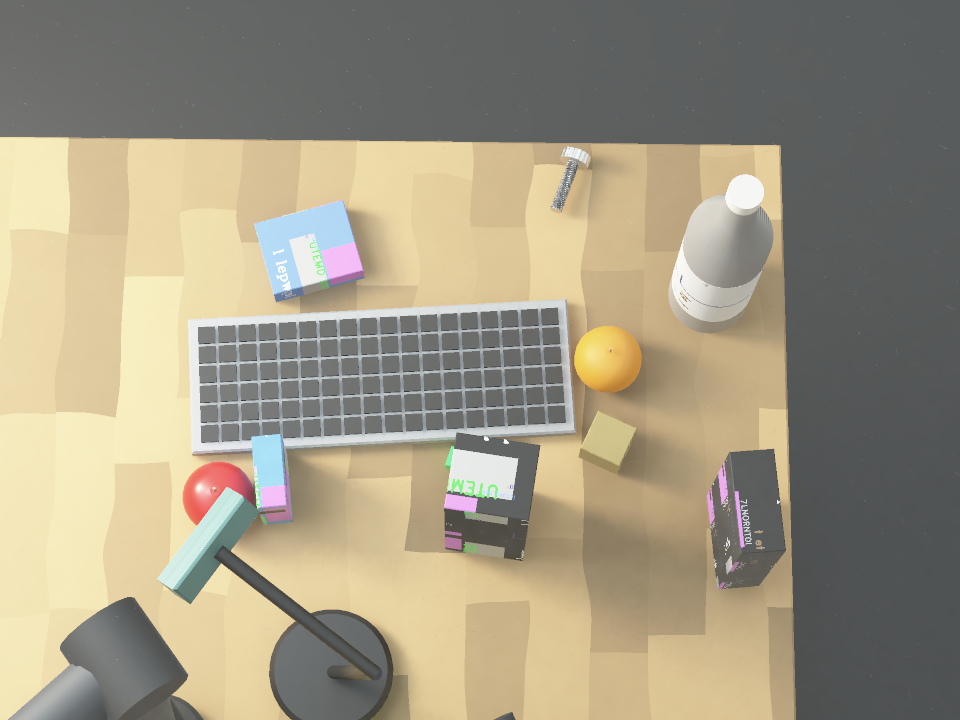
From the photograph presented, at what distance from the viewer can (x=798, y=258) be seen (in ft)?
9.787

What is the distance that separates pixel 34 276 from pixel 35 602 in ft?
1.026

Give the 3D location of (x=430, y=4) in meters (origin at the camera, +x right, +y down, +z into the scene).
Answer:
(-0.065, -0.468, 3.068)

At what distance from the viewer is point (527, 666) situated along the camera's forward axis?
212.5 centimetres

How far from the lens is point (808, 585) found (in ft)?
9.431

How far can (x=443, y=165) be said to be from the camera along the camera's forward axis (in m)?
2.249

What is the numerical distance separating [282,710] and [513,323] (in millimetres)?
418

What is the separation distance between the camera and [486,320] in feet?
7.190

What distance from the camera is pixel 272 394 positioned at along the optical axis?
7.124 ft

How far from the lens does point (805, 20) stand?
306.8cm

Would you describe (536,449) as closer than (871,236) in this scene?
Yes

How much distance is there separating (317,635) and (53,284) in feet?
1.820

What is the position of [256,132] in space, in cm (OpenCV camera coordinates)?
(-29.0, -29.5, 302.0)

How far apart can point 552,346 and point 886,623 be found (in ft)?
2.850

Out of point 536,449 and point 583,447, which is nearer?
point 536,449

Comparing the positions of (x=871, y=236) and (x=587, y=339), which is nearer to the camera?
(x=587, y=339)

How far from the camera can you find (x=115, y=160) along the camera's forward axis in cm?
224.7
